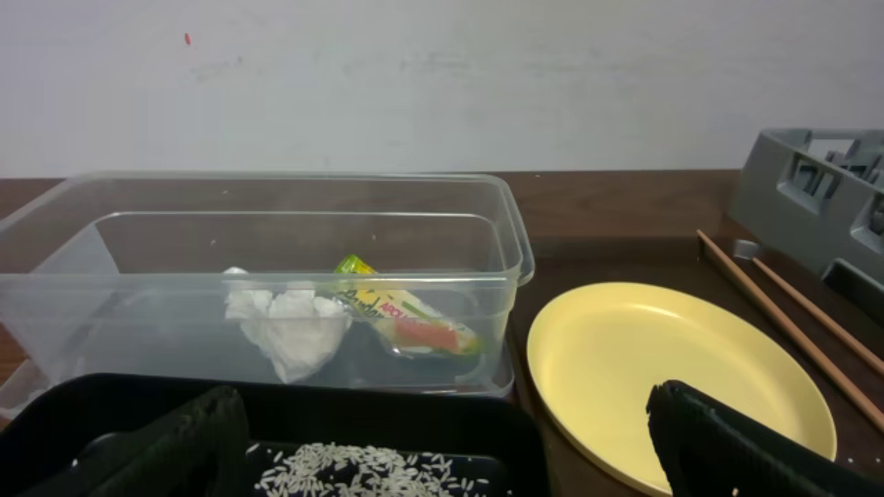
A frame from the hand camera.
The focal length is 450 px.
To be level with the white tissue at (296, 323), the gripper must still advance 14.1 cm.
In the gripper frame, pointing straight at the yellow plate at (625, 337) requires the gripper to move down.
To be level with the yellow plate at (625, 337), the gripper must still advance 20.9 cm.
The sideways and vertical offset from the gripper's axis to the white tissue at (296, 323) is 8.5 cm to the left and 7.9 cm down.
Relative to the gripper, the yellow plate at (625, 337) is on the right.
